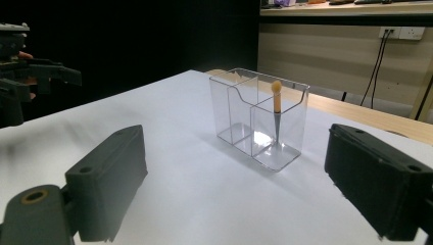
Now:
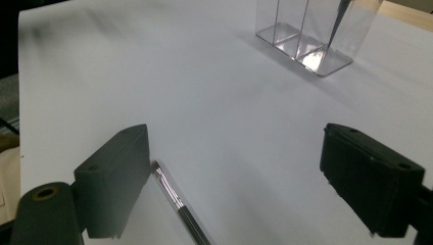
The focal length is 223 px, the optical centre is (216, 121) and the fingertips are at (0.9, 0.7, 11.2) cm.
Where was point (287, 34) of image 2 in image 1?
[243, 133]
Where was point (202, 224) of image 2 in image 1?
out of view
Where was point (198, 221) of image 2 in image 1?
out of view
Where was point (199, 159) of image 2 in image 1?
out of view
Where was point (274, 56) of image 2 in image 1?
[234, 155]
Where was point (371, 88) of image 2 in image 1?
[319, 177]
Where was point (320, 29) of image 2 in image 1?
[267, 127]
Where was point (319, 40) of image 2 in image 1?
[269, 136]
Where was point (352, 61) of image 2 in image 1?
[300, 153]
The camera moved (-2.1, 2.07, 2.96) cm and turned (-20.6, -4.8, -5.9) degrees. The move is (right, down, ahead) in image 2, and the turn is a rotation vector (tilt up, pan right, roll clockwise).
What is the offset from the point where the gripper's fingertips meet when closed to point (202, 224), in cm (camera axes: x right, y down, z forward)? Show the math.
In image 1: out of view, so can't triangulate
Depth by eye ≈ 16.0 cm
Right of the camera = (x − centre x) × depth ÷ focal length = (202 − 216) × 16.0 ÷ 223 = -1.0 cm
Down from the camera = (y − centre y) × depth ÷ focal length = (224 − 121) × 16.0 ÷ 223 = 7.4 cm
Offset = (right, down, depth) − fingertips = (-1.0, 7.4, 16.0) − (0.9, 0.7, 11.2) = (-1.9, 6.7, 4.8) cm
If I closed now, would that point be between the fingertips? no
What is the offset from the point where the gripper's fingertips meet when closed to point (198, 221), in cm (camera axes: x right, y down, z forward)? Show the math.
In image 1: out of view, so can't triangulate
Depth by eye ≈ 16.1 cm
Right of the camera = (x − centre x) × depth ÷ focal length = (198 − 216) × 16.1 ÷ 223 = -1.3 cm
Down from the camera = (y − centre y) × depth ÷ focal length = (221 − 121) × 16.1 ÷ 223 = 7.2 cm
Offset = (right, down, depth) − fingertips = (-1.3, 7.2, 16.1) − (0.9, 0.7, 11.2) = (-2.2, 6.5, 4.9) cm
If I closed now, would that point be between the fingertips? no
